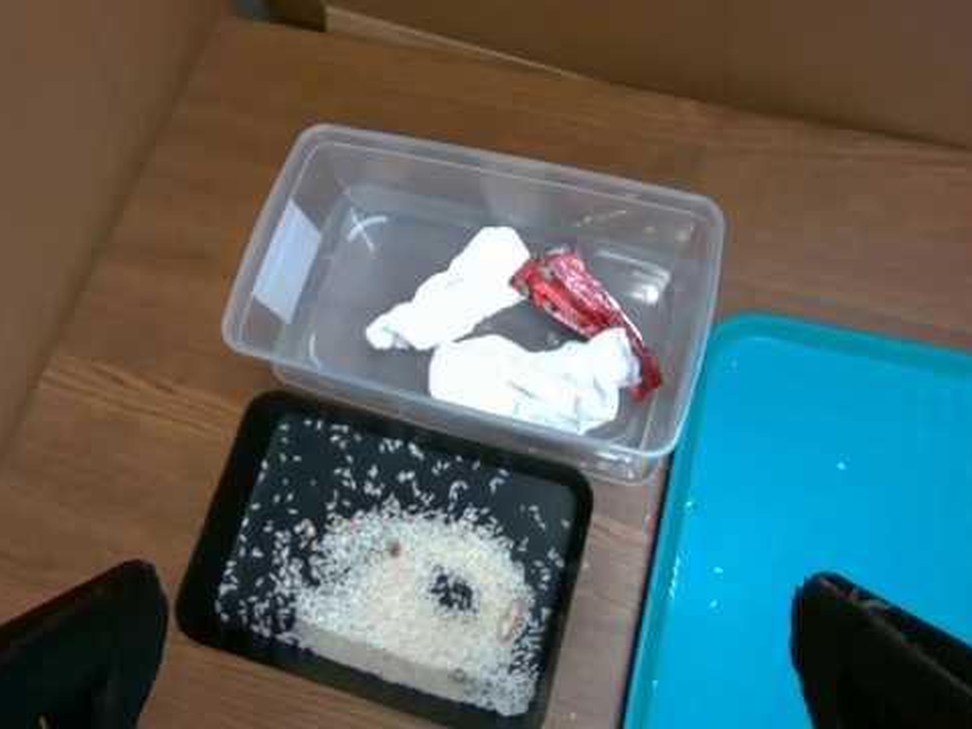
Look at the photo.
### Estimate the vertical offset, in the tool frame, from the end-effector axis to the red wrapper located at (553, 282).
The up/down move of the end effector in its own frame that lines it up with the red wrapper located at (553, 282) is 3.7 in down.

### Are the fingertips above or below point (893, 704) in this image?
The fingertips appear above point (893, 704) in the image.

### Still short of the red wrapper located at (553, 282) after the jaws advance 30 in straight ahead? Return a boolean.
False

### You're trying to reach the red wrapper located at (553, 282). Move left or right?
The lateral correction needed for the red wrapper located at (553, 282) is to the right.

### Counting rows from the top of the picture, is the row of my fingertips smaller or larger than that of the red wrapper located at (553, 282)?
The row number is larger for the fingertips.

